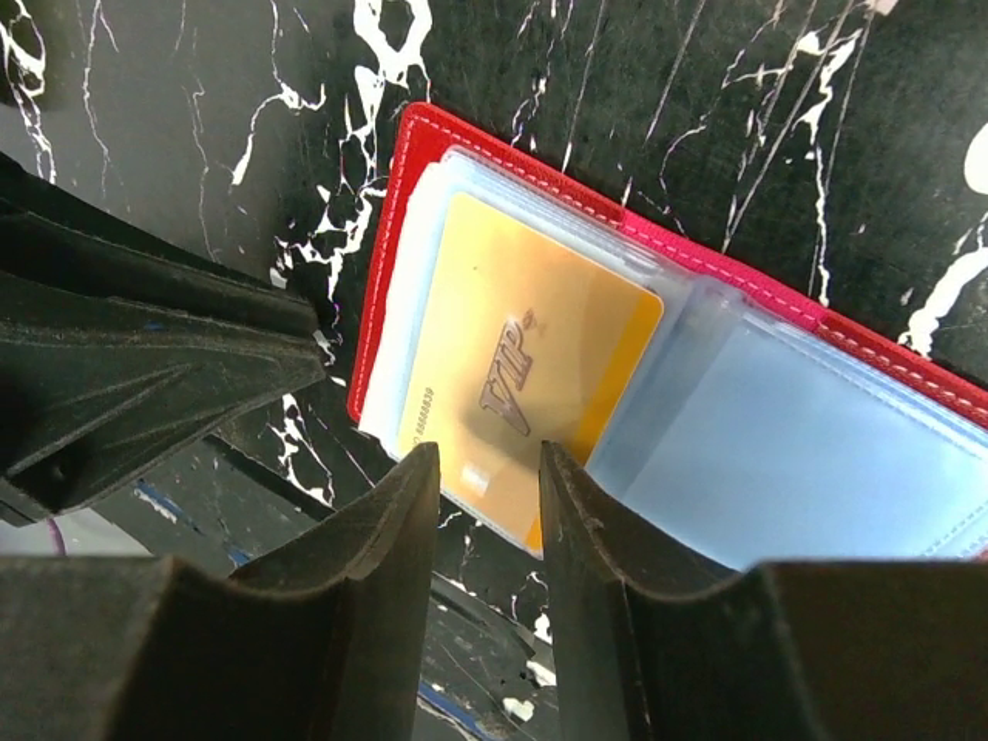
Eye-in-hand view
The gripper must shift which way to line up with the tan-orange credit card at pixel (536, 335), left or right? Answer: Hmm, right.
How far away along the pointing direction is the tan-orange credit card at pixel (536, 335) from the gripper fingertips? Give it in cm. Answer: 1.6 cm forward.
